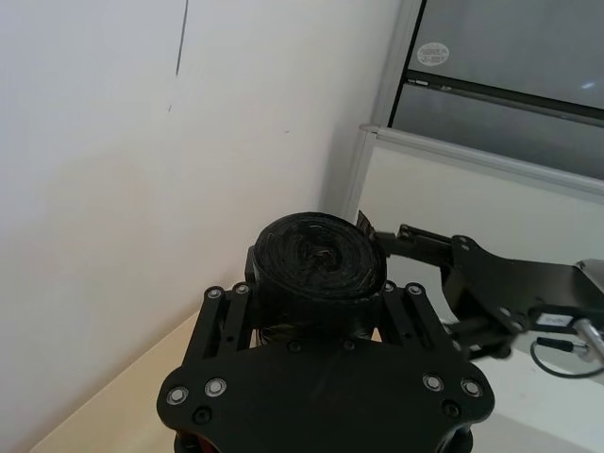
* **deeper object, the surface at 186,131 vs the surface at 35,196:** surface at 186,131
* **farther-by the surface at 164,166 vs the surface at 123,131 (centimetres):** 5.1
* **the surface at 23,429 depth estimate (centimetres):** 24.9
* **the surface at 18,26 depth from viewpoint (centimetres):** 16.8
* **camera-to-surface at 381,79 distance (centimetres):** 83.5
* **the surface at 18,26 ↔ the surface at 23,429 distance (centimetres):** 24.9
